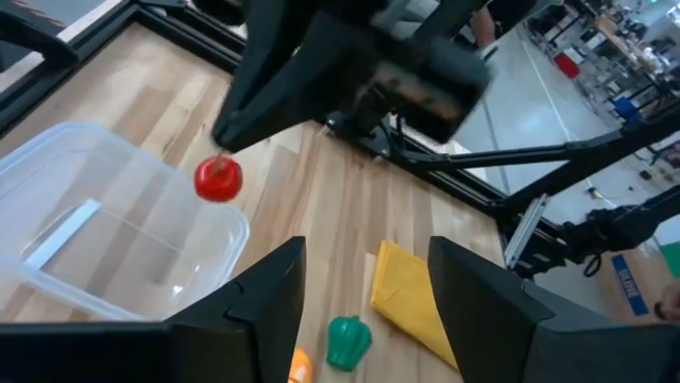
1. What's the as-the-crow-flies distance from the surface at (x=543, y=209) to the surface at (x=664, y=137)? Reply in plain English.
Around 205 mm.
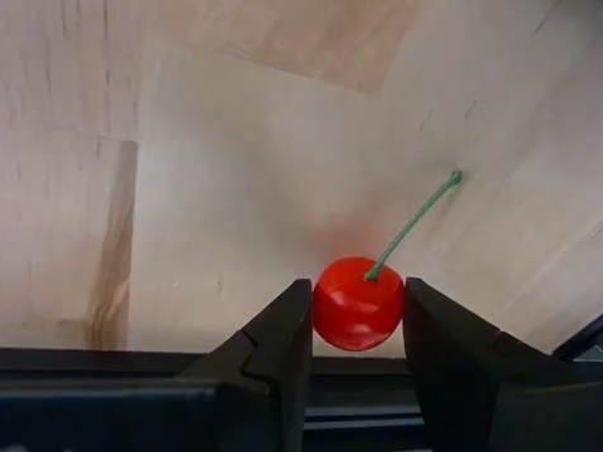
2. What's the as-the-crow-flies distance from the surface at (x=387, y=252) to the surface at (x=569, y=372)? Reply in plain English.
Around 52 mm.
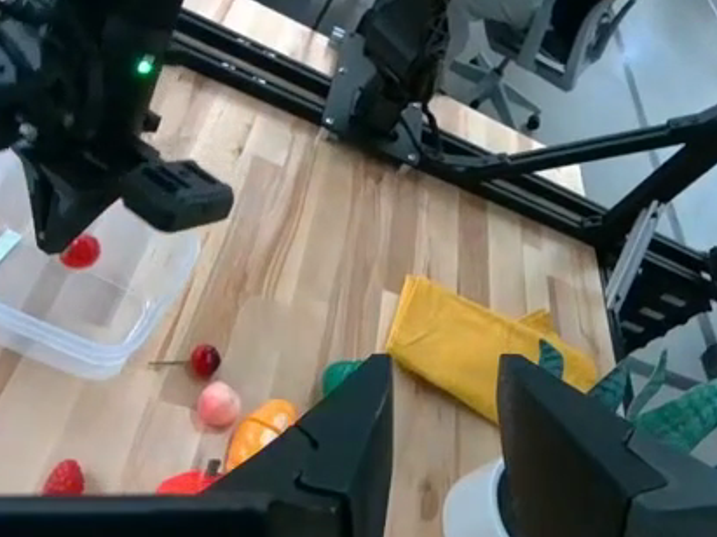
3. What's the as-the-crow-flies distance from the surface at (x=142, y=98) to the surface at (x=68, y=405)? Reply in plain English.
Around 232 mm.
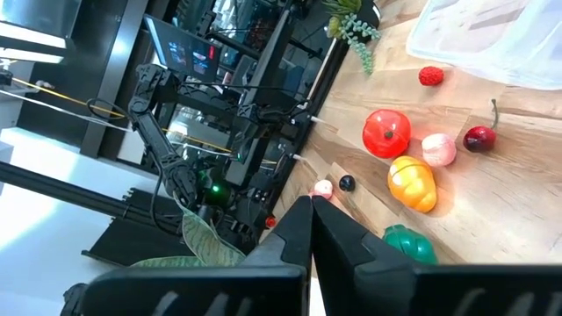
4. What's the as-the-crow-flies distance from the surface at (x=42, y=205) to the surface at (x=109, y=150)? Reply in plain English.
Around 867 mm.
